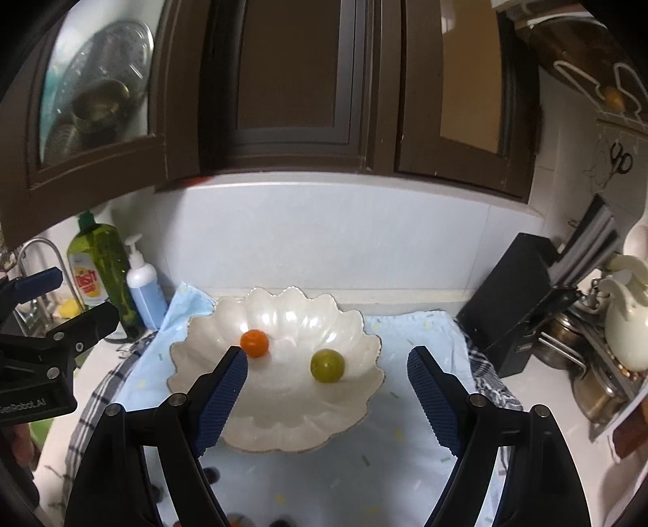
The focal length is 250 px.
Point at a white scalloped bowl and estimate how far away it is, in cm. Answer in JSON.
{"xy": [284, 410], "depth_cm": 28.7}
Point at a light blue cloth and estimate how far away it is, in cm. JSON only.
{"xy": [383, 472], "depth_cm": 21.9}
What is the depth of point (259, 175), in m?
0.368
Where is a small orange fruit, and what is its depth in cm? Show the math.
Location: (255, 343)
Opposite edges: (247, 331), (262, 355)
Size in the image = √((262 − 247)² + (355 − 331)²) = 28 px
True size ≈ 4.3 cm
Depth = focal length × true size / size in the image = 250 × 4.3 / 28 = 38.4 cm
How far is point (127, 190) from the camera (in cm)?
24.0
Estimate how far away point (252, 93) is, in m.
0.382
